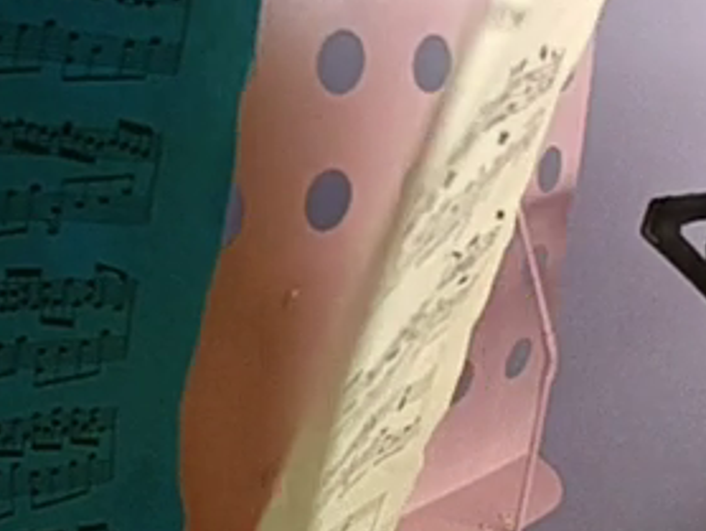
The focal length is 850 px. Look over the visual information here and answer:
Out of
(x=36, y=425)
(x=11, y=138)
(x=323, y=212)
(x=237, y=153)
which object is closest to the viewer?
(x=11, y=138)

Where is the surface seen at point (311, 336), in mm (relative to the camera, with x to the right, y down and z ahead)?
(-13, 23, 274)

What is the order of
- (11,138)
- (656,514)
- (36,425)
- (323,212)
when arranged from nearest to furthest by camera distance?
(11,138) < (36,425) < (323,212) < (656,514)

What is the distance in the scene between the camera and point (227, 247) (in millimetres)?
238

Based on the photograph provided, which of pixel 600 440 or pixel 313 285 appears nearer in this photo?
pixel 313 285

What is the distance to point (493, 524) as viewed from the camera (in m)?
0.354

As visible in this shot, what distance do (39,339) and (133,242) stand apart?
3.4 centimetres

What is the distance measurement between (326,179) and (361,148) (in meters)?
0.017

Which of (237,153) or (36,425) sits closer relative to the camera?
(36,425)

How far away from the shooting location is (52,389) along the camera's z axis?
0.689 feet

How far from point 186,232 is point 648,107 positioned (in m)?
0.572

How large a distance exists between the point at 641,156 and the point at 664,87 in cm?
6.2

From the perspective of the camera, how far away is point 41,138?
18.5cm

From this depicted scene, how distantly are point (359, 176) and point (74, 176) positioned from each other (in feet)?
0.333

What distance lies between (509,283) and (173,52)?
0.656ft

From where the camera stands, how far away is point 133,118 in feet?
0.644

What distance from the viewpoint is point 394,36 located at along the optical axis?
0.263 m

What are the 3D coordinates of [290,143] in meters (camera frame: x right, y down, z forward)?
(-0.018, -0.035, 0.244)

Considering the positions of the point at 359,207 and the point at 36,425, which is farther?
the point at 359,207

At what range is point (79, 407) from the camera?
21.8cm

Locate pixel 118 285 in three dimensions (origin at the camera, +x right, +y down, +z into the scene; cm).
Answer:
(-5.9, 0.6, 21.2)

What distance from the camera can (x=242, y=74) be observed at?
0.688 feet

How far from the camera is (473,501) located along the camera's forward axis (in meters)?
0.363
